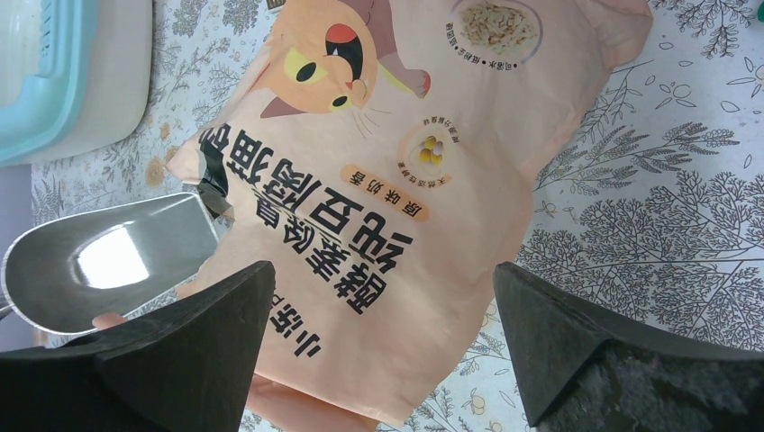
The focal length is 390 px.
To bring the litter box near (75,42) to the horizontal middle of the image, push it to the right.
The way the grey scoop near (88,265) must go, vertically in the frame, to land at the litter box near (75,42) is up.
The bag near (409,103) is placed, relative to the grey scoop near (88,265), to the right in this shot.
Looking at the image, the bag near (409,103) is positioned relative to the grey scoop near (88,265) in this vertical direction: up.
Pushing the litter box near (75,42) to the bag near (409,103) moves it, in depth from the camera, closer
